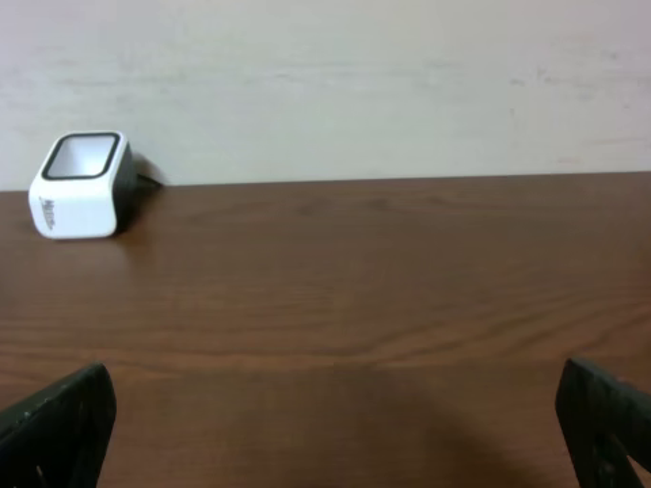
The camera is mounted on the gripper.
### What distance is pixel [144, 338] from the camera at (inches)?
13.7 inches.

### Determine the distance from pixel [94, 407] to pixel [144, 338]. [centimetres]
28.4 centimetres.

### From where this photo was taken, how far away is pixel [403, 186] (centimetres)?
59.4 centimetres.

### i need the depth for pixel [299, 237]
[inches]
18.9 inches.

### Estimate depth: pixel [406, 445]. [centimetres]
26.5 centimetres.

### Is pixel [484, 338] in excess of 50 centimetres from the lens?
No.

